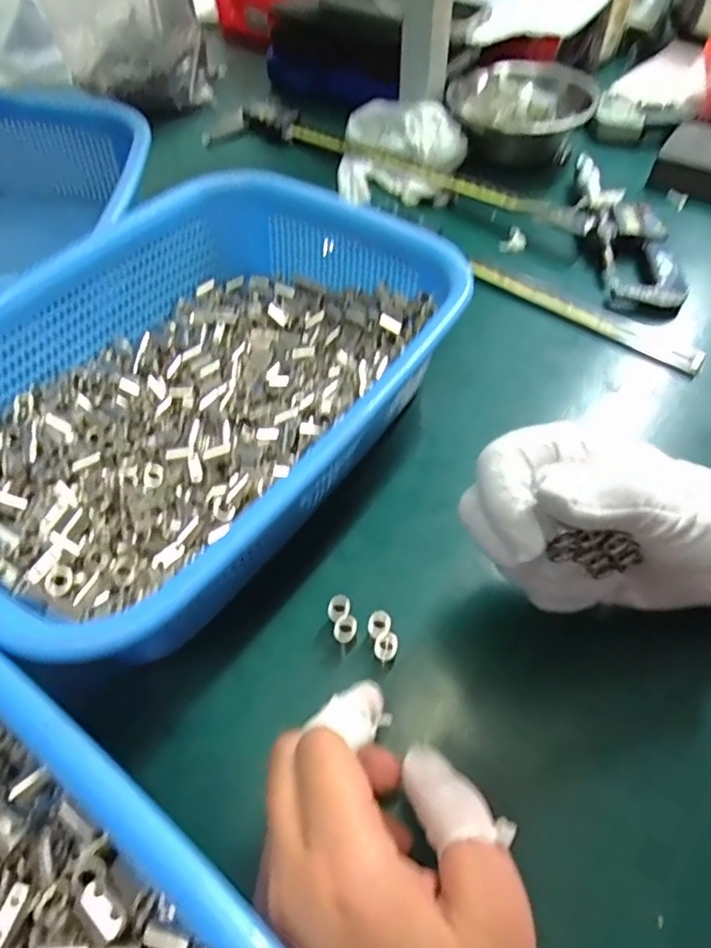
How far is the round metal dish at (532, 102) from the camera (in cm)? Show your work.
Endpoints: (445, 95), (598, 102)
Real size ≈ 13.6 cm
Size in pixels = √((598 - 445)² + (102 - 95)²) = 153 px
Focal length ≈ 570 px
Distance from the camera = focal length × real size / size in pixels = 570 × 13.6 / 153 = 50.7 cm
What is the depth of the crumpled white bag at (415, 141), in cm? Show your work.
Endpoints: (341, 157), (465, 157)
Real size ≈ 11.0 cm
Size in pixels = 465 - 341 = 124 px
Distance from the camera = focal length × real size / size in pixels = 570 × 11.0 / 124 = 50.6 cm
